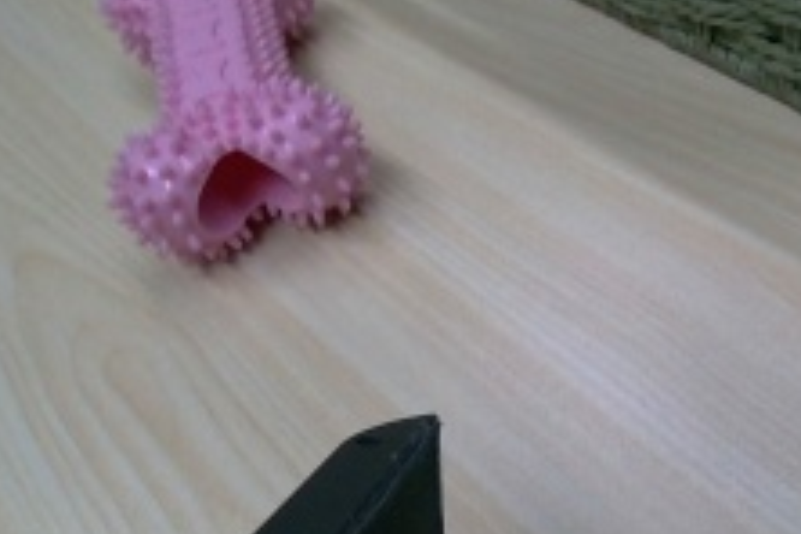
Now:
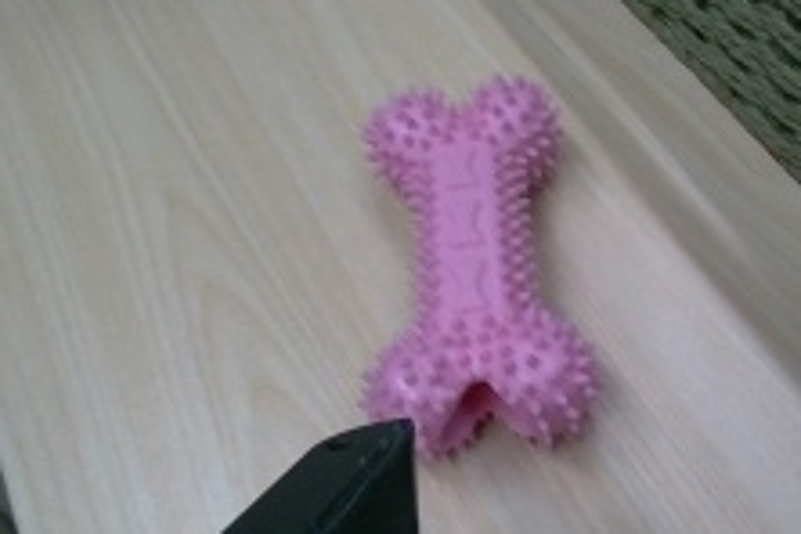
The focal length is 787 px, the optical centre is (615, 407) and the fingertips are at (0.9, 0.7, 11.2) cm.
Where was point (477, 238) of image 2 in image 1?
[217, 44]
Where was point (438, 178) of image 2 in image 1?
[174, 11]
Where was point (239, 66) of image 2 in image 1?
out of view
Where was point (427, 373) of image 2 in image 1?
[168, 144]
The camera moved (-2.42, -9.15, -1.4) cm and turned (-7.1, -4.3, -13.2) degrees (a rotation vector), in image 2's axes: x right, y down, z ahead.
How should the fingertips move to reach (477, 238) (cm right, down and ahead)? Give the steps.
In image 1: (217, 44)
Lens distortion: small
With the camera's turn undone = (217, 44) rotated by (7.1, 4.3, 13.2) degrees = (369, -148)
Parallax in y = -148 - 238 = -386 px
Pixels from centre = -148 - 407 = -555 px
Depth = (focal length * move down - pixels from centre * move ahead) / parallax = (787 * (-9.15) - (-555) * (-1.4)) / (-386) = (-7201.05 - 777) / (-386) = -7978.05 / (-386) = 20.7 cm
Right of the camera = (x - centre x) * depth / focal length = (477 - 615) * 20.7 / 787 = -3.6 cm
Down from the camera = (y - centre y) * depth / focal length = (238 - 407) * 20.7 / 787 = -4.4 cm
Offset = (right, down, depth) - fingertips = (-3.6, -4.4, 20.7) - (0.9, 0.7, 11.2) = (-4.5, -5.1, 9.5) cm
Between the fingers? no
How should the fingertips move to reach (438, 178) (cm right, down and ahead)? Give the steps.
In image 1: (174, 11)
Lens distortion: small
With the camera's turn undone = (174, 11) rotated by (7.1, 4.3, 13.2) degrees = (333, -193)
Parallax in y = -193 - 178 = -371 px
Pixels from centre = -193 - 407 = -600 px
Depth = (focal length * move down - pixels from centre * move ahead) / parallax = (787 * (-9.15) - (-600) * (-1.4)) / (-371) = (-7201.05 - 840) / (-371) = -8041.05 / (-371) = 21.7 cm
Right of the camera = (x - centre x) * depth / focal length = (438 - 615) * 21.7 / 787 = -4.9 cm
Down from the camera = (y - centre y) * depth / focal length = (178 - 407) * 21.7 / 787 = -6.3 cm
Offset = (right, down, depth) - fingertips = (-4.9, -6.3, 21.7) - (0.9, 0.7, 11.2) = (-5.8, -7.0, 10.5) cm
Between the fingers? no
